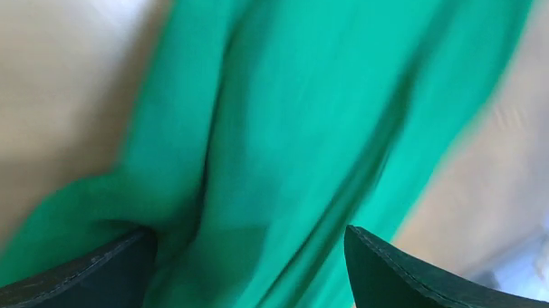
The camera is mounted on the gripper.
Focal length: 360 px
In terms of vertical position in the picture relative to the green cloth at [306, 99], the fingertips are further down.
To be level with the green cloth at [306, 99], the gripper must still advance 2.3in.
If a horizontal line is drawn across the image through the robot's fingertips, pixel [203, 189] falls above it.
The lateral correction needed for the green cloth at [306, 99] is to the right.
